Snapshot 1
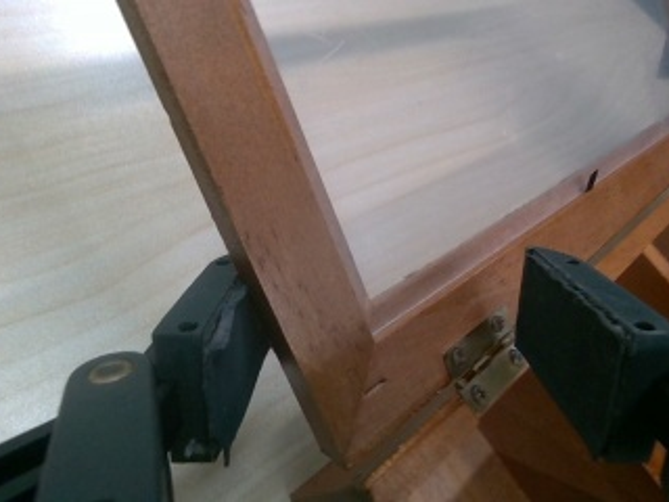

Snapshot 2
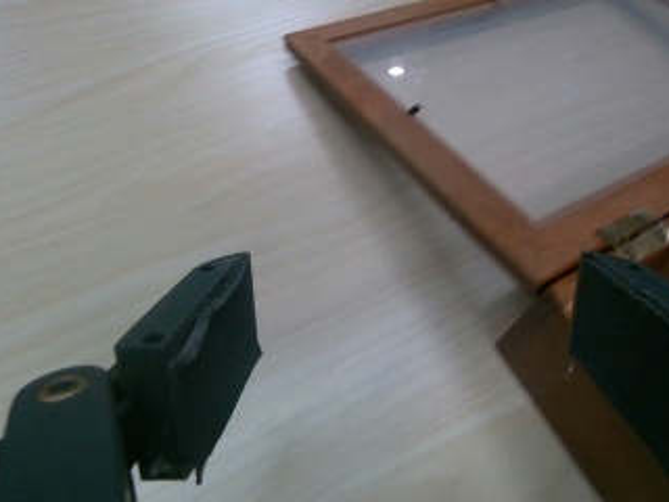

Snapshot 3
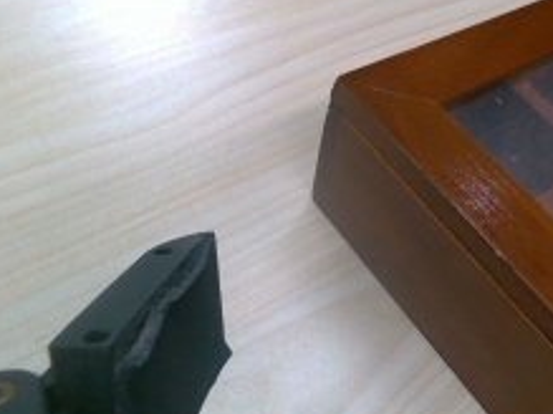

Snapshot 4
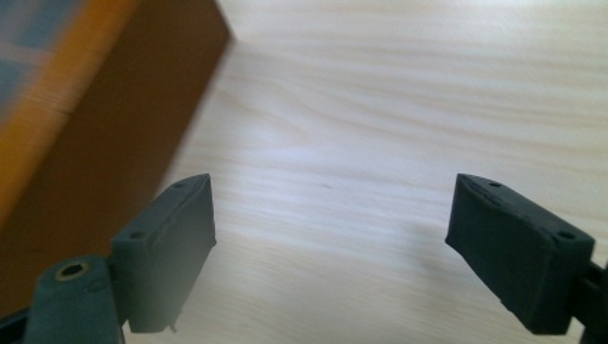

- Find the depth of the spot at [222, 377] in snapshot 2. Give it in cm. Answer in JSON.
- {"answer_cm": 8.3}
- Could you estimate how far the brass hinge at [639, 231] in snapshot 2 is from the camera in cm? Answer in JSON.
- {"answer_cm": 14.3}
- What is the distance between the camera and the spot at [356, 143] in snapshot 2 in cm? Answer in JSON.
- {"answer_cm": 22.8}
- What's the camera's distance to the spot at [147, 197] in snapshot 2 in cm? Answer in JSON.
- {"answer_cm": 20.6}
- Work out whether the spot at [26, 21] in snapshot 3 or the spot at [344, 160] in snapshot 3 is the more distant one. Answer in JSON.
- {"answer": "spot at [26, 21] in snapshot 3"}
